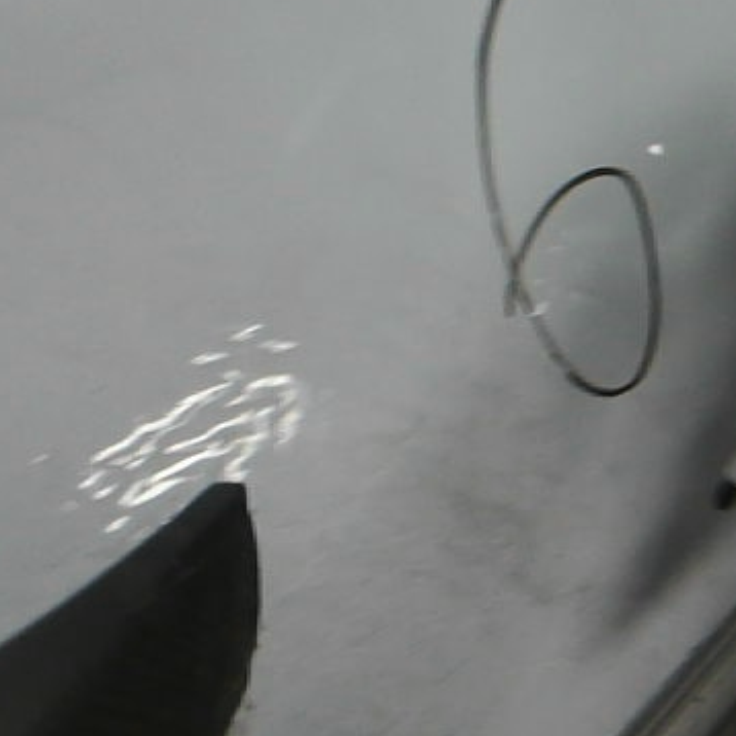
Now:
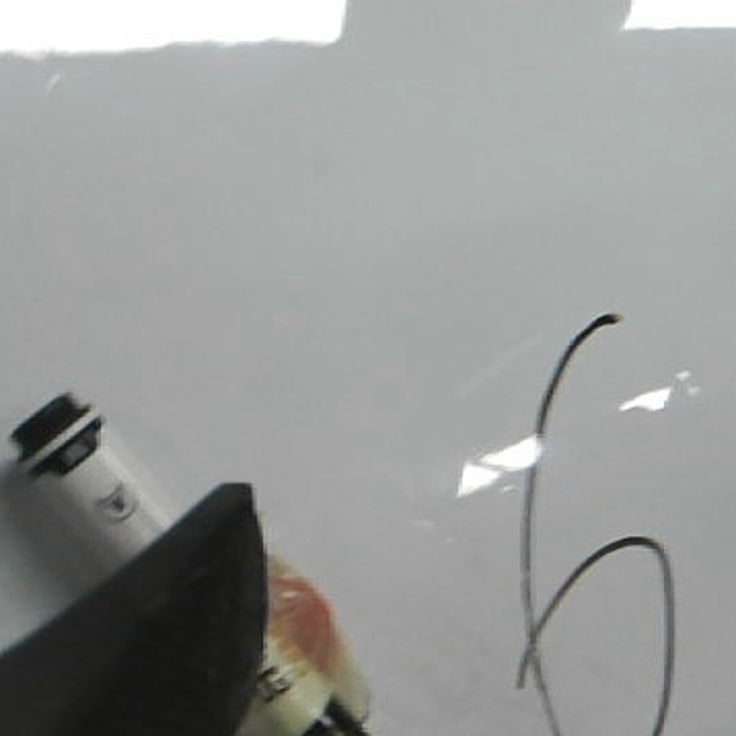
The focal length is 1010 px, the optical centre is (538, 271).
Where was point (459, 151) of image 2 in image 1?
out of view
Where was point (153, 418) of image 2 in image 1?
[68, 105]
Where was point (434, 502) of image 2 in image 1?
[379, 159]
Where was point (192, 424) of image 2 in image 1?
[111, 107]
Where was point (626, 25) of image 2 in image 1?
out of view
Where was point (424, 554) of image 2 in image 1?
[386, 206]
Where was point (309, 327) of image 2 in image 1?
out of view
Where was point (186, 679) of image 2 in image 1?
on the gripper
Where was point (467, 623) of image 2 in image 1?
[444, 264]
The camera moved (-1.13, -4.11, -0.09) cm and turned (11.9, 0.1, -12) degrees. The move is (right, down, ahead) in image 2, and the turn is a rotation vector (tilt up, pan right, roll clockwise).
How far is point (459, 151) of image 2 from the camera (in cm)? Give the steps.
Match in image 1: out of view, so can't triangulate
Depth by eye ≈ 27.8 cm
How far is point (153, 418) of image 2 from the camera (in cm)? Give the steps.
Match in image 1: (68, 105)
Lens distortion: small
Corrected for the turn = (68, 105) rotated by (-11.9, -0.1, 12) degrees = (98, 223)
Parallax in y = 223 − 418 = -195 px
Pixels from centre = 223 − 271 = -48 px
Depth = (focal length × move down − pixels from centre × move ahead) / parallax = (1010 × (-4.11) − (-48) × (-0.09)) / (-195) = (-4151.1 − 4.32) / (-195) = -4155.42 / (-195) = 21.3 cm
